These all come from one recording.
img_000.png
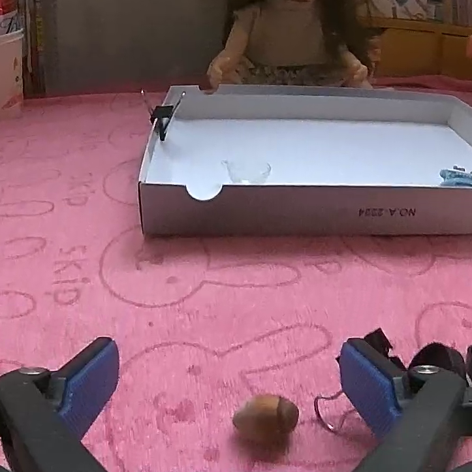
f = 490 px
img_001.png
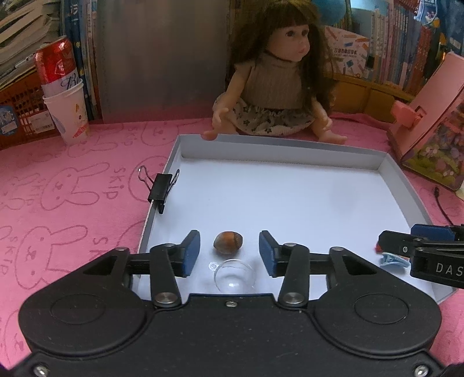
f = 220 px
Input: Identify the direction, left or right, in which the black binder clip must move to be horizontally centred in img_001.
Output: Right.
